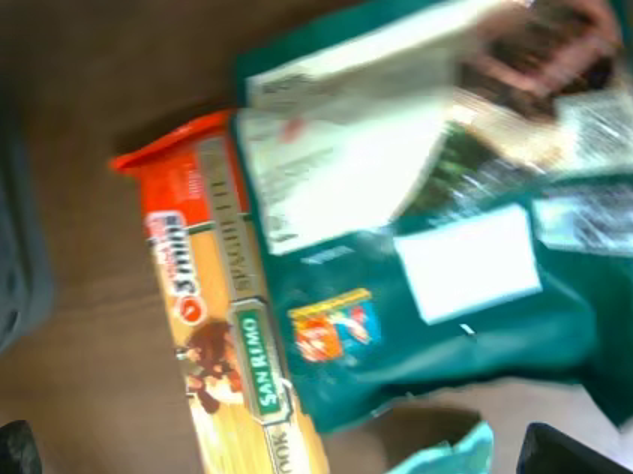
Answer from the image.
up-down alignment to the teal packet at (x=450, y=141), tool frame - 31mm up.
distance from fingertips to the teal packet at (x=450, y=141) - 179mm.
